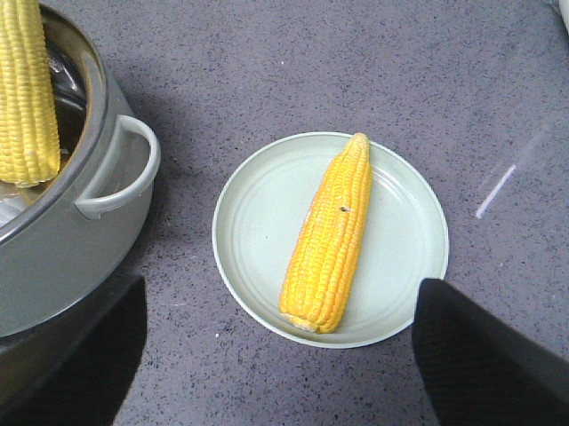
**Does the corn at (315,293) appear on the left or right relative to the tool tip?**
right

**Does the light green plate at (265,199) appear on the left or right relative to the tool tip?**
left

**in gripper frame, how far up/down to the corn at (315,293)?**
4.2 inches down

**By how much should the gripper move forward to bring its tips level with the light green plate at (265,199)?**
10.7 inches

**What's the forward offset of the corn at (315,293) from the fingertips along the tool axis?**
6.8 inches

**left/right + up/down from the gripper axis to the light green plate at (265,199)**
0.6 inches left and 2.9 inches down

